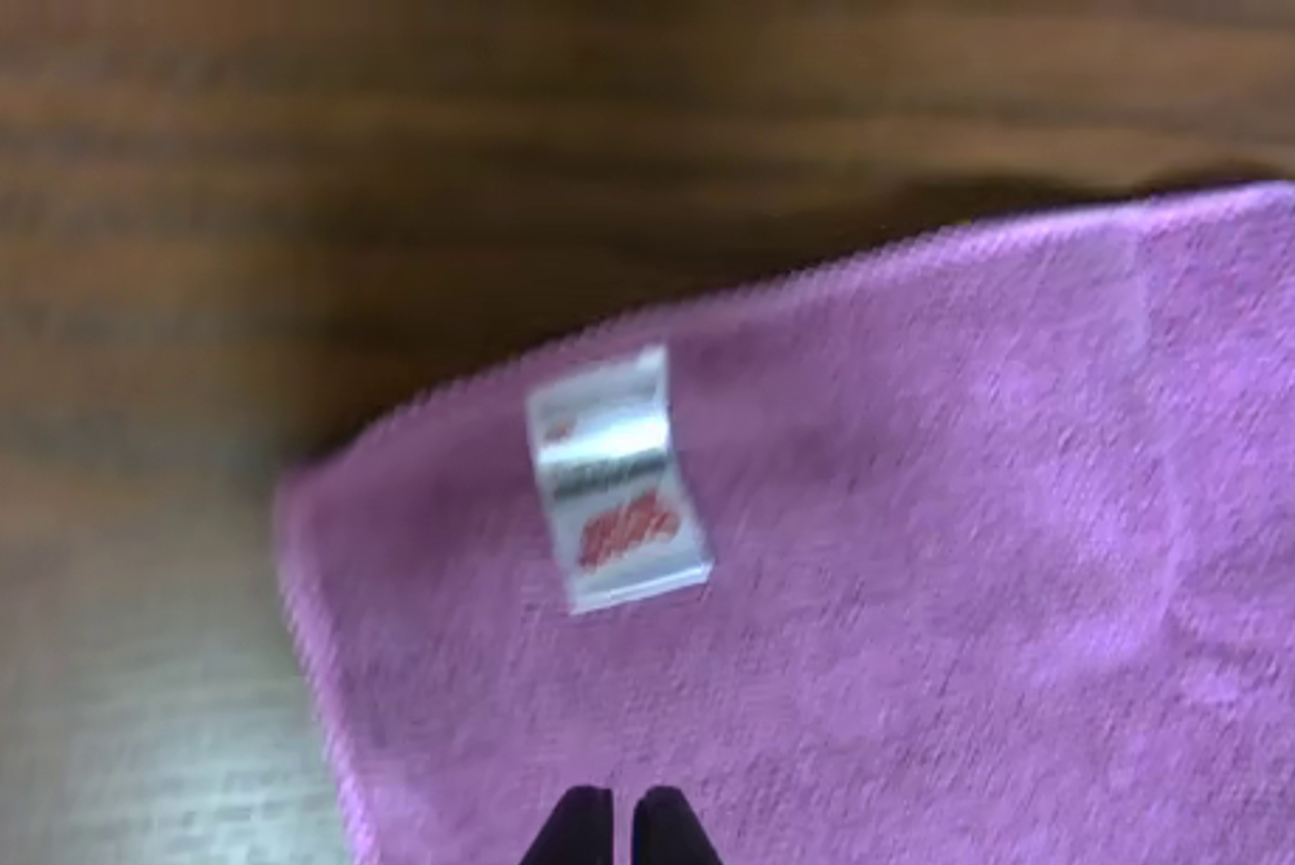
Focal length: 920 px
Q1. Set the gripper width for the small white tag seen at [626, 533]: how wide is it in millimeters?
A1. 21

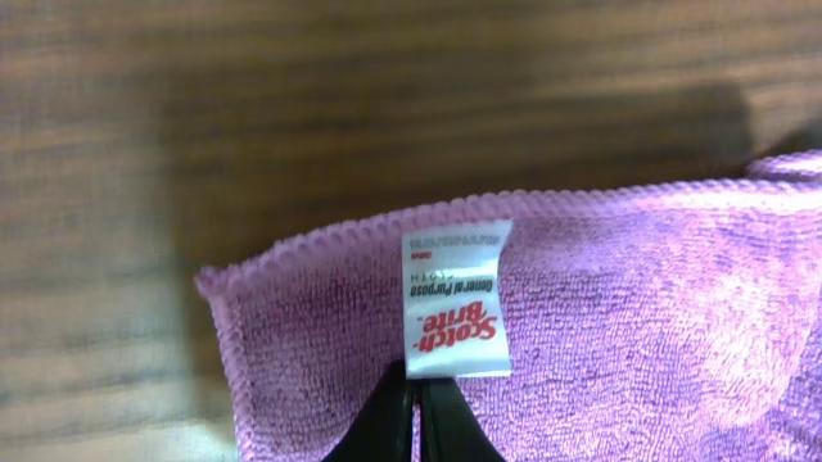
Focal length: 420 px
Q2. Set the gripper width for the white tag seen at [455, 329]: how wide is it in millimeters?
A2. 20

